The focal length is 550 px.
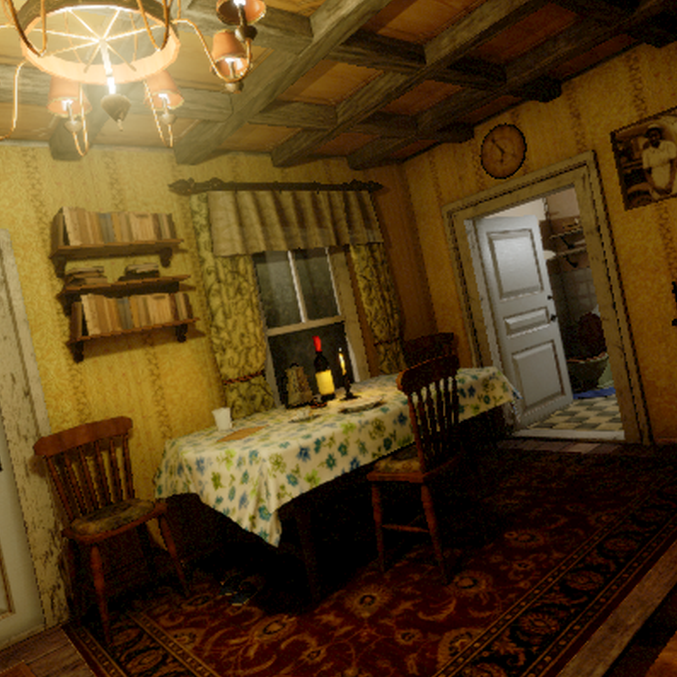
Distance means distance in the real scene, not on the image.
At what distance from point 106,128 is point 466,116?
2.88 meters

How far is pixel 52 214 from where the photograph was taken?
3.49m

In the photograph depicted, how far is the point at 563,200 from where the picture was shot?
23.1 feet

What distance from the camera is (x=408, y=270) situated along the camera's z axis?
545 cm

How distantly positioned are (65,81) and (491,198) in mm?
3704

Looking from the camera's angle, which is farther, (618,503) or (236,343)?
(236,343)

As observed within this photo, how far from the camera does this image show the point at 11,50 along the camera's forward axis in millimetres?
2492

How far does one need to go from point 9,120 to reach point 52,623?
9.61 ft

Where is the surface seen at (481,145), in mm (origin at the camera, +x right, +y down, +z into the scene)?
(1291, -1735, 4826)

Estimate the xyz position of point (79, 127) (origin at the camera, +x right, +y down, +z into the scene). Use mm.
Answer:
(-987, -810, 2090)

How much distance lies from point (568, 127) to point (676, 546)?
311cm

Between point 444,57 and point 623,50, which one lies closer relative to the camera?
point 444,57

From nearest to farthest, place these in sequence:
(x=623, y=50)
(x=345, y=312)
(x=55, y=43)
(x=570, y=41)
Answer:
(x=55, y=43)
(x=570, y=41)
(x=623, y=50)
(x=345, y=312)

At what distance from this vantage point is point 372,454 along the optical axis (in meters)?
3.03

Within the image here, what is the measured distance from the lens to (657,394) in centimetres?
408

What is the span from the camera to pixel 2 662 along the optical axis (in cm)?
299

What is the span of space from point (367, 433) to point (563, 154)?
2877 millimetres

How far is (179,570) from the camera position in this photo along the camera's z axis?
10.6 ft

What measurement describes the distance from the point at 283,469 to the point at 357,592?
81 cm

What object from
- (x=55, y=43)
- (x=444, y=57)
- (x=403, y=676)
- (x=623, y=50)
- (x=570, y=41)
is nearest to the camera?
(x=403, y=676)

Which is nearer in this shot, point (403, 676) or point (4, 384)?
point (403, 676)

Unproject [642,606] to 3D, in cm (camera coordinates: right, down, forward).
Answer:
(127, 111, 227)

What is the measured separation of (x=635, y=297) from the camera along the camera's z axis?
4.07 metres
